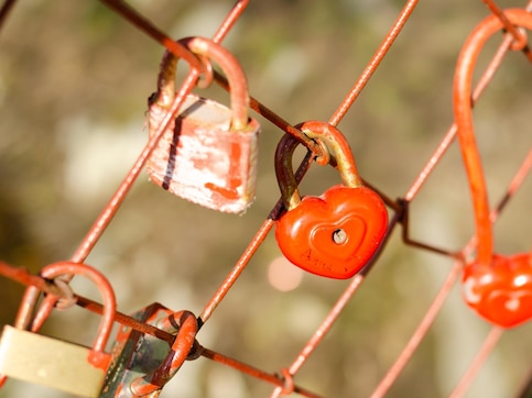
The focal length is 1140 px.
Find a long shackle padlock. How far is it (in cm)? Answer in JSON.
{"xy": [527, 271], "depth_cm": 56.7}
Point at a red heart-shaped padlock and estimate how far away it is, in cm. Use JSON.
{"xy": [328, 214], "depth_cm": 46.3}
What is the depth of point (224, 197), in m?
0.434
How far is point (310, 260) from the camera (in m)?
0.467
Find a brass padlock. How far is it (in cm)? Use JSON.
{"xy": [206, 136], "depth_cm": 42.0}
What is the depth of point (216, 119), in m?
0.422
